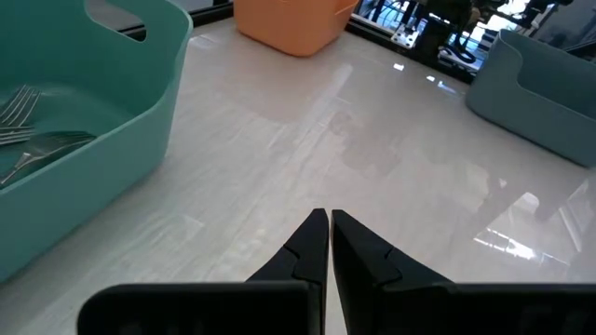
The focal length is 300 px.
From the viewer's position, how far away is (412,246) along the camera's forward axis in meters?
0.293

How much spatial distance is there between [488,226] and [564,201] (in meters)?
0.172

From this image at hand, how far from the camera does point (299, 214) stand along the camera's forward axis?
0.288 m

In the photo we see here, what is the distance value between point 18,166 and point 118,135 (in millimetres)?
126

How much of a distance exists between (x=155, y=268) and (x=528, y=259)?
0.370 meters

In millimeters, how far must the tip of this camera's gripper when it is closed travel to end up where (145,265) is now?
174

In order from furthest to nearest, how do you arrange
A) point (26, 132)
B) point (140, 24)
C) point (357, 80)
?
point (357, 80), point (140, 24), point (26, 132)

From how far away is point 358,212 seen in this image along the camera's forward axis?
30.8cm

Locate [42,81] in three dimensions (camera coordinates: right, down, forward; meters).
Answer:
(-0.248, -0.086, 0.286)

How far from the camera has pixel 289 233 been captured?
0.271m

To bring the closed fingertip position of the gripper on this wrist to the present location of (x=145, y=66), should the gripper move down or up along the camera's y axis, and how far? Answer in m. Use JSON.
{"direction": "up", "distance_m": 0.112}

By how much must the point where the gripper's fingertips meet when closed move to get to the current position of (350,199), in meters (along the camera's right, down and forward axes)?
(0.042, 0.011, 0.206)

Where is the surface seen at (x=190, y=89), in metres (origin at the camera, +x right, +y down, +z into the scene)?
(-0.138, -0.101, 0.377)

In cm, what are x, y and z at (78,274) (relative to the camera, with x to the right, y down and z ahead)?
(-15.0, 7.1, 20.1)

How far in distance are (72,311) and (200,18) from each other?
480 millimetres

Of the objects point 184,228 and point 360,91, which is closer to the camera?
point 184,228

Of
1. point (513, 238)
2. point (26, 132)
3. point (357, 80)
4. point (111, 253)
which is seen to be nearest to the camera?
point (111, 253)

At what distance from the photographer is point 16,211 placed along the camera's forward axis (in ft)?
0.488

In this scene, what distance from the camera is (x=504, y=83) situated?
49.6 cm

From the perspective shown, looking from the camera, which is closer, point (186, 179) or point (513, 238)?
point (186, 179)

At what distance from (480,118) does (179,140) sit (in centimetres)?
51.9

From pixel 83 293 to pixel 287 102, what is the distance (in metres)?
0.305

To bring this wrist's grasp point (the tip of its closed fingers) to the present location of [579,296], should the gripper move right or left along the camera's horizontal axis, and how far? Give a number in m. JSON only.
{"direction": "right", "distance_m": 0.022}

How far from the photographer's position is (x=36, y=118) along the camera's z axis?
0.896 feet

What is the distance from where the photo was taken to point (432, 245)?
306 mm

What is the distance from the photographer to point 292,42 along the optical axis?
0.505m

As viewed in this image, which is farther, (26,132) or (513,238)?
(513,238)
